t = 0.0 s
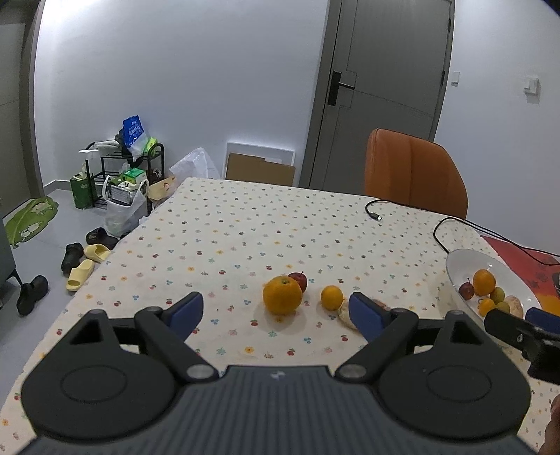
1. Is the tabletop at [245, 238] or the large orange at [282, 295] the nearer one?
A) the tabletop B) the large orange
B
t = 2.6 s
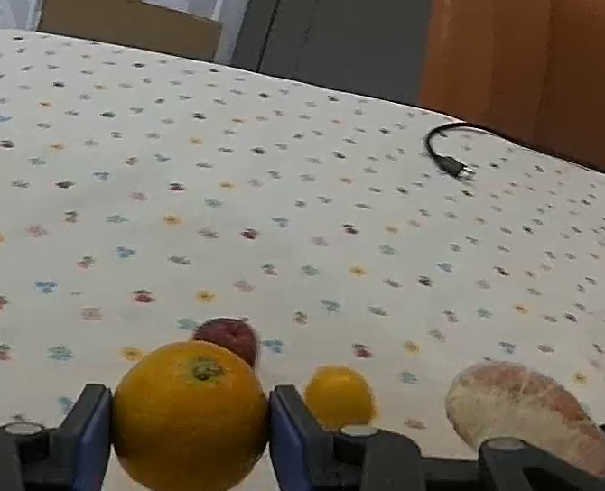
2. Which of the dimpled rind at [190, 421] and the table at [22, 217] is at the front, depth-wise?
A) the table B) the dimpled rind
B
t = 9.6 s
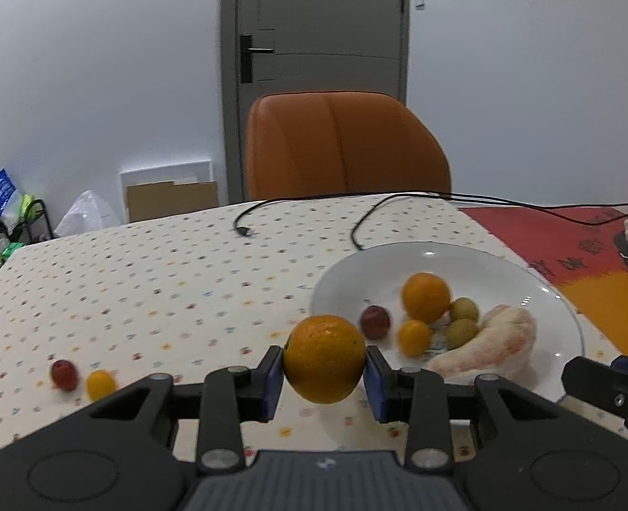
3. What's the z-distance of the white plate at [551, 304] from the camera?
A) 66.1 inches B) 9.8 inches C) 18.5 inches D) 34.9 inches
B
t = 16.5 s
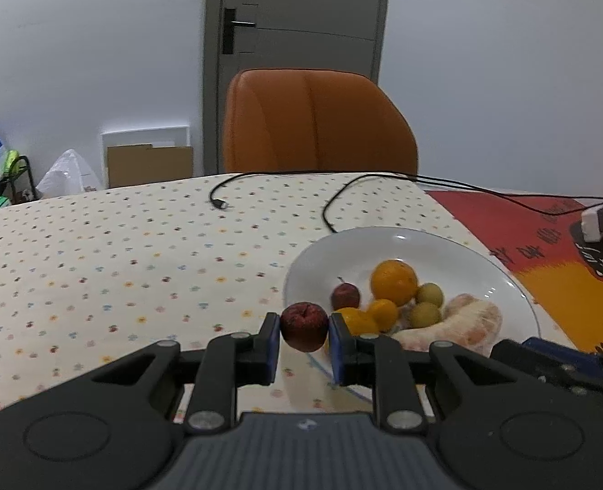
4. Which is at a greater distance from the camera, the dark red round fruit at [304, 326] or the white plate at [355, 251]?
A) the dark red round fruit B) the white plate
B
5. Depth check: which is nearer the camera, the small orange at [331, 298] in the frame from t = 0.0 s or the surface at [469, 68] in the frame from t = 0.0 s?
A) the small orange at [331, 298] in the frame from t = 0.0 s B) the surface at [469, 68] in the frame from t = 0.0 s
A
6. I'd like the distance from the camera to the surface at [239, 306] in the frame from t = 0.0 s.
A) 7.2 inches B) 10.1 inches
B
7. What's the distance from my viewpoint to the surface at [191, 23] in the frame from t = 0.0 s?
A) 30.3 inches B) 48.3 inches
B
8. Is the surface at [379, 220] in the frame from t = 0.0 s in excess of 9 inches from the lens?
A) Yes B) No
A
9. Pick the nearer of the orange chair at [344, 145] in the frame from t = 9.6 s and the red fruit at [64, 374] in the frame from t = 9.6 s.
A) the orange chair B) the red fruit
B
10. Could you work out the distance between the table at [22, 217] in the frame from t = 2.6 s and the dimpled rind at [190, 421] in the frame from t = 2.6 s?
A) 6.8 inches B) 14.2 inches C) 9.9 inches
A
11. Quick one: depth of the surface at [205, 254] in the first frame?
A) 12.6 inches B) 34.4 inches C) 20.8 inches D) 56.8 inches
A
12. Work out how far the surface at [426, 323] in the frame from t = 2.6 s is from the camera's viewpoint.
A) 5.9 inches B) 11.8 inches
B
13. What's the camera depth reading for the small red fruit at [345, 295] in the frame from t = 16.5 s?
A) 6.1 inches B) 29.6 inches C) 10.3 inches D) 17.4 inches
C
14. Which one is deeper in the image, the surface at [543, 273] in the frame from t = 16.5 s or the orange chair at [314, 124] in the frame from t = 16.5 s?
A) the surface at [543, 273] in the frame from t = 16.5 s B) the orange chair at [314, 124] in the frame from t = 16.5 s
B
